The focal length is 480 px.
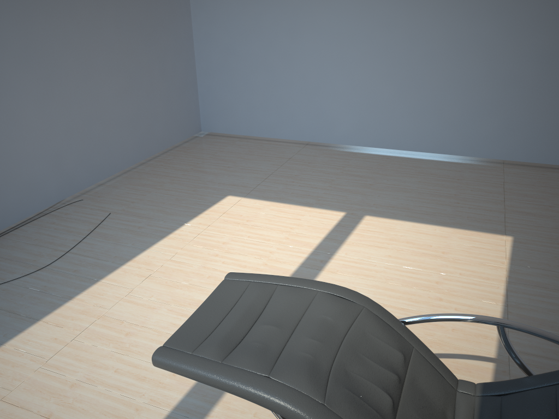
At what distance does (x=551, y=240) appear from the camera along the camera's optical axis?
387 centimetres

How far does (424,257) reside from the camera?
3.67 meters

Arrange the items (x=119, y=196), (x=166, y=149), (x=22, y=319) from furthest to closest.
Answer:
(x=166, y=149) → (x=119, y=196) → (x=22, y=319)

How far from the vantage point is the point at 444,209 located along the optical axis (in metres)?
4.44

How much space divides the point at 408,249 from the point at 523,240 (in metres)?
0.95

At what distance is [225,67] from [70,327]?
14.3 ft

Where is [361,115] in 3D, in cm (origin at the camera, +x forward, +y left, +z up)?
(597, -101, 115)

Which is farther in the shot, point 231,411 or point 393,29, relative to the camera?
point 393,29

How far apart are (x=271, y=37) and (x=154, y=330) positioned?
14.0ft

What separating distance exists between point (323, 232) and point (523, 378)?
2319mm

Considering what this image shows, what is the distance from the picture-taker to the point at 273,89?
627cm

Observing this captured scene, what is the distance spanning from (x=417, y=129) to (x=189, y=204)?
2.89 meters

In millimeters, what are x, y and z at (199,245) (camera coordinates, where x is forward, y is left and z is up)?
(3913, 646, -289)

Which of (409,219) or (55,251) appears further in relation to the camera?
(409,219)

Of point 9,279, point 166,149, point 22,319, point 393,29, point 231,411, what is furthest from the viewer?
point 166,149

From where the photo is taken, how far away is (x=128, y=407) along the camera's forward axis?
2.39 metres

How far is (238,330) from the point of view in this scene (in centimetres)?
185

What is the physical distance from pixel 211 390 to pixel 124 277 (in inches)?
52.6

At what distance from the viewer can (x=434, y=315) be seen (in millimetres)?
2000

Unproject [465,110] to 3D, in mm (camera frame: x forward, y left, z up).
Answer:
(5485, -2112, 1123)

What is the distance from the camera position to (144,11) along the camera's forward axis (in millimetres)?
5451

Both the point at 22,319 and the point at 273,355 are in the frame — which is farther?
the point at 22,319

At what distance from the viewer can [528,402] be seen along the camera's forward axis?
1.79 metres
